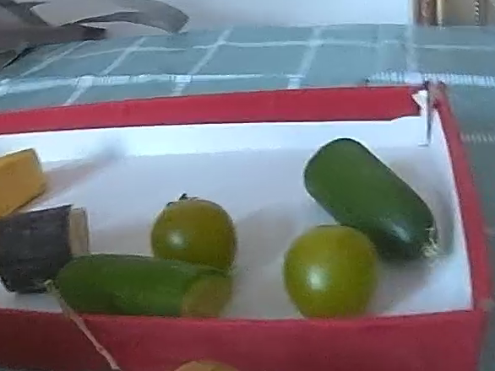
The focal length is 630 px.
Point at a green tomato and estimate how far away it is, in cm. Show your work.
Position in the image: (328, 263)
Opposite edges: (284, 271), (378, 271)
Apparent span = 378 − 284 = 94 px
Real span ≈ 3.3 cm
Distance from the camera = focal length × real span / apparent span = 630 × 3.3 / 94 = 22.1 cm
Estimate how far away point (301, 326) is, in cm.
18.3
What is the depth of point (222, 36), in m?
0.604
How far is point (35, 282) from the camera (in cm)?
25.5
